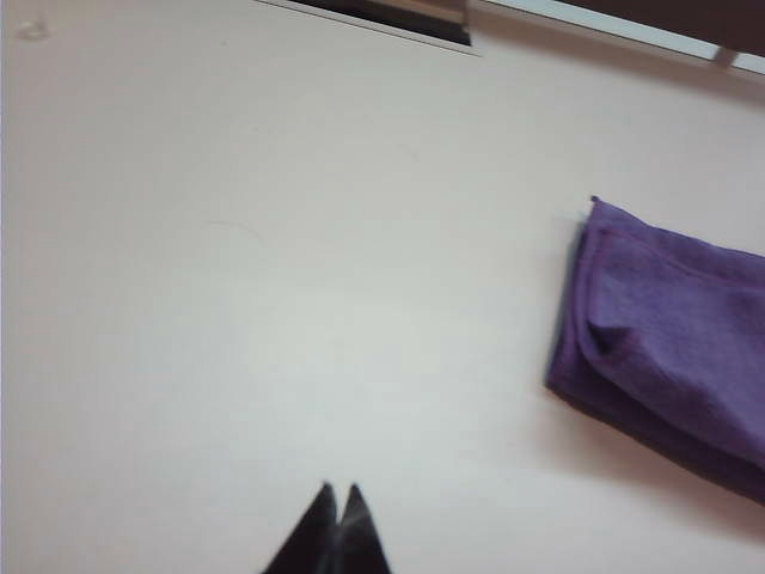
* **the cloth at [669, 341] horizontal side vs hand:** right
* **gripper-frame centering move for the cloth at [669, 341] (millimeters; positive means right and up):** 145, -75
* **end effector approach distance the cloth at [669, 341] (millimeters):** 160
